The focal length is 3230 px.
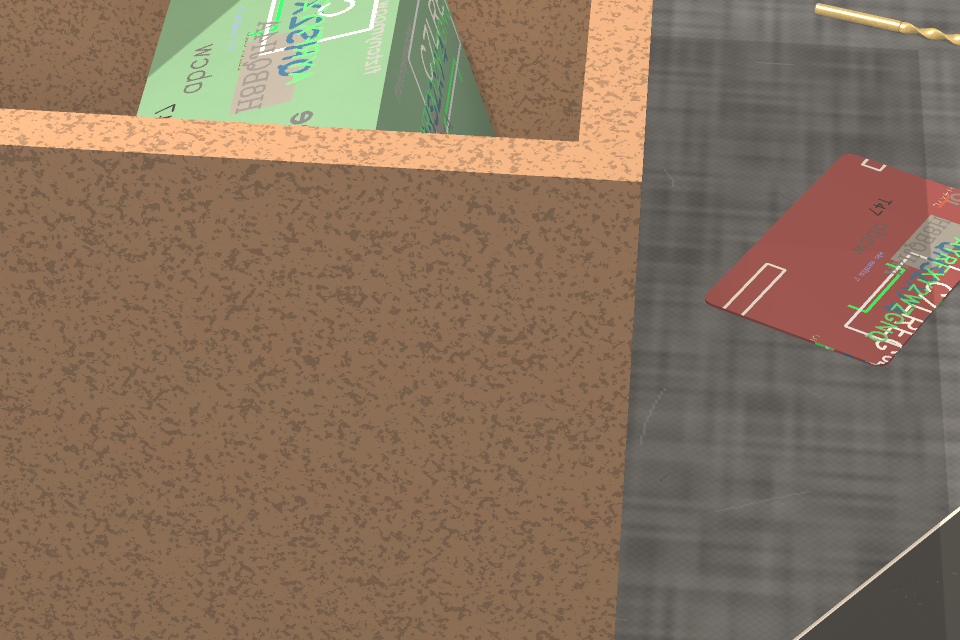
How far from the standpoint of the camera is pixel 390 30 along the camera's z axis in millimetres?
789

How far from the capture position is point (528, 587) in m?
0.662

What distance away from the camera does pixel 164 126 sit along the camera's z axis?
2.010 ft

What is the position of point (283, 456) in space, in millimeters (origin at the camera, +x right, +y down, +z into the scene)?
(-39, 27, 646)

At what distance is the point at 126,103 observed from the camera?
2.937 feet

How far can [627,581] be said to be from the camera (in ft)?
2.520

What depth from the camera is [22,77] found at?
893mm

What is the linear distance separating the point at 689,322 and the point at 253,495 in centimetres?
22.7

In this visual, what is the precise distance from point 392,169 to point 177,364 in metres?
0.065

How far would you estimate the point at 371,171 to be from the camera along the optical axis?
1.981 feet

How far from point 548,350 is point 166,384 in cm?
7.6

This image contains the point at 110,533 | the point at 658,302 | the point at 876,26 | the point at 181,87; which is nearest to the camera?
the point at 110,533

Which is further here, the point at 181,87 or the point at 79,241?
the point at 181,87

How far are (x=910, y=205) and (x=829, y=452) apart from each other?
0.114 metres

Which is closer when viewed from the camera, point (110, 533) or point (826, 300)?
point (110, 533)

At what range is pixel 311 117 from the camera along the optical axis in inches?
30.17

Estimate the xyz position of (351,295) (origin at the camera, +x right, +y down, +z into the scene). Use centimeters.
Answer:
(-2.5, -0.5, 62.1)

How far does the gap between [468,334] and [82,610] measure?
0.365 feet

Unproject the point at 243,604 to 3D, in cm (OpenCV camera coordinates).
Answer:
(-4.9, 5.9, 67.0)

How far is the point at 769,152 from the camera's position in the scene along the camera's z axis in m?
0.919

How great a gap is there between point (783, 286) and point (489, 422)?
0.799 feet

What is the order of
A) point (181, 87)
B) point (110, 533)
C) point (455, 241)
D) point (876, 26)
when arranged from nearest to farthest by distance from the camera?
point (455, 241), point (110, 533), point (181, 87), point (876, 26)

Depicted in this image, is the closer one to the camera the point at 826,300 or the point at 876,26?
the point at 826,300
